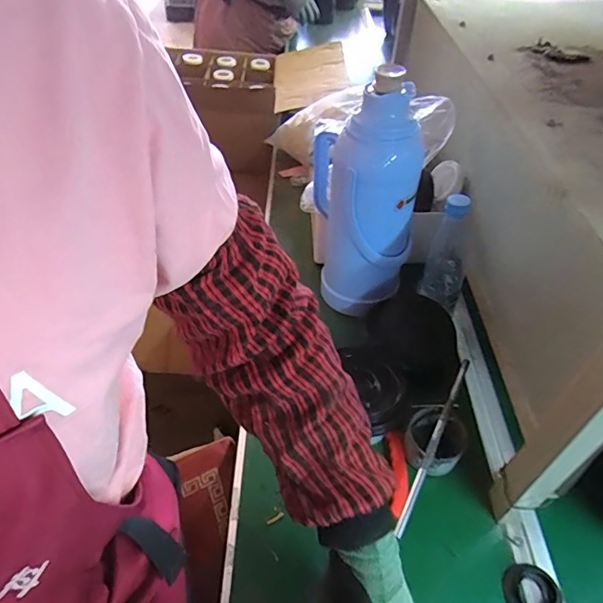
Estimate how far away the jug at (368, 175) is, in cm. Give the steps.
Opposite edges: (378, 67), (376, 303)
Actual span ≈ 36.5 cm
Apparent span = √((378 − 376)² + (303 − 67)²) = 236 px
Focal length ≈ 470 px
Distance = focal length × actual span ÷ apparent span = 470 × 36.5 ÷ 236 = 72.7 cm
